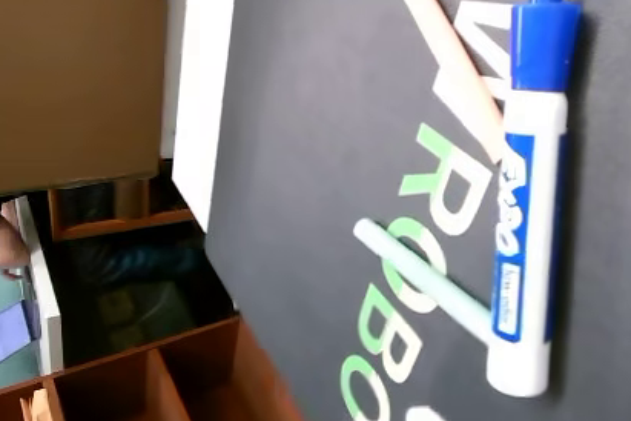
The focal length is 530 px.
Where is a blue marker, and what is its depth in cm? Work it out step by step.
Location: (547, 22)
Endpoints: (500, 186), (556, 191)
Size in the image = √((556 − 500)² + (191 − 186)²) = 56 px
Actual size ≈ 1.6 cm
Depth = focal length × actual size / size in the image = 530 × 1.6 / 56 = 15.1 cm
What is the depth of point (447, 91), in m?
0.195
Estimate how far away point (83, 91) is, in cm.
47.2
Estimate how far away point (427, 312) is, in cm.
21.8
